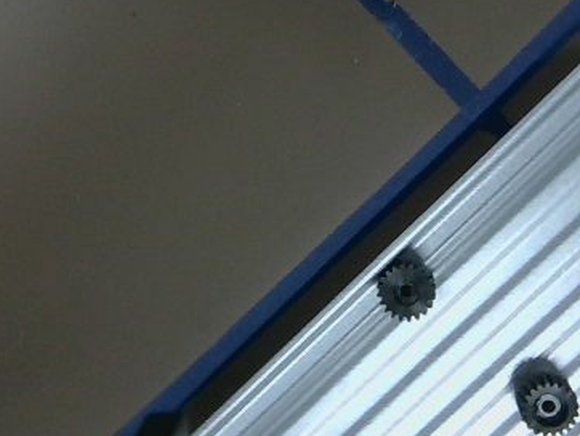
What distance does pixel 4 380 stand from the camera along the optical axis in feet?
1.022

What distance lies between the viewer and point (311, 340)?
290mm

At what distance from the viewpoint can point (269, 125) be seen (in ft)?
0.924

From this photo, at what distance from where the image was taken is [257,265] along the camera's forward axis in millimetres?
292

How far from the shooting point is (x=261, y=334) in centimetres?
29.7

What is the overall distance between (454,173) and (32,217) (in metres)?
0.163

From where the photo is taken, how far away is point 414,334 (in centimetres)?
28.8

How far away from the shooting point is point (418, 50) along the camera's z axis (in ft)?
0.886

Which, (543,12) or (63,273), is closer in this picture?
(543,12)

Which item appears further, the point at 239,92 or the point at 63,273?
the point at 63,273

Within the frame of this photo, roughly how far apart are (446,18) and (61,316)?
7.39 inches

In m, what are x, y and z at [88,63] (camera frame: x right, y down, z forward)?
(-0.076, -0.059, 0.285)

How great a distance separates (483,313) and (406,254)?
3.8 cm

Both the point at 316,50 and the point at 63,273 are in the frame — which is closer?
the point at 316,50

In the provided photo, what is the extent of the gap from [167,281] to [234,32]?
0.325 ft

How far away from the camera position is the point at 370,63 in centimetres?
27.3

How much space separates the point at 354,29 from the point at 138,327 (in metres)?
0.143

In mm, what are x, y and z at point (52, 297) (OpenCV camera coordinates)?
(-92, 30, 303)

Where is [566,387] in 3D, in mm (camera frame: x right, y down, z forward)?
(106, 65, 284)

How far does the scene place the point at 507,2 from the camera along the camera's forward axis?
0.865ft

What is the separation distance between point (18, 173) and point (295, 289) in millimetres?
115
